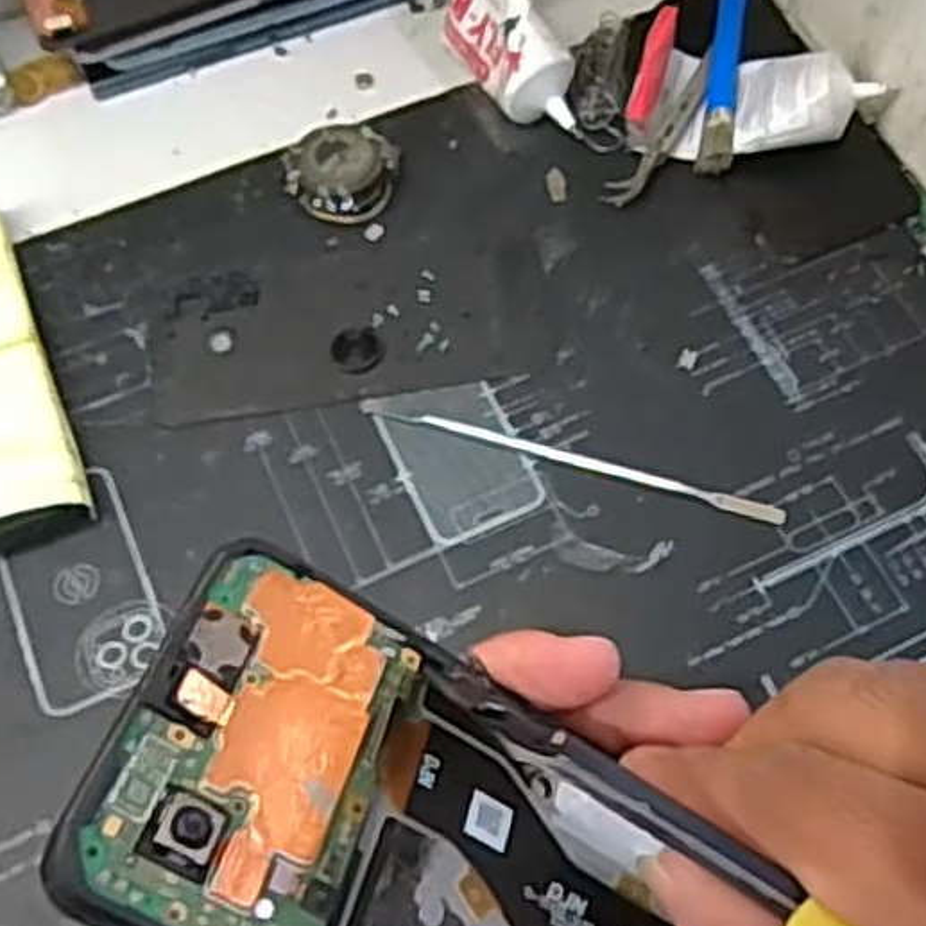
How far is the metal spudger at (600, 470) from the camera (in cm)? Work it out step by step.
Edge pixels: (363, 405), (785, 520)
True size ~ 16.7 cm
Size in the image = sqrt((785 - 363)**2 + (520 - 405)**2) = 437 px
Focal length ~ 1170 px
Distance from the camera = focal length * true size / size in the image = 1170 * 16.7 / 437 = 44.7 cm
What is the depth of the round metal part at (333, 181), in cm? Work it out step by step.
Edge pixels: (282, 175), (398, 175)
True size ~ 5.0 cm
Size in the image = 398 - 282 = 116 px
Distance from the camera = focal length * true size / size in the image = 1170 * 5.0 / 116 = 50.4 cm
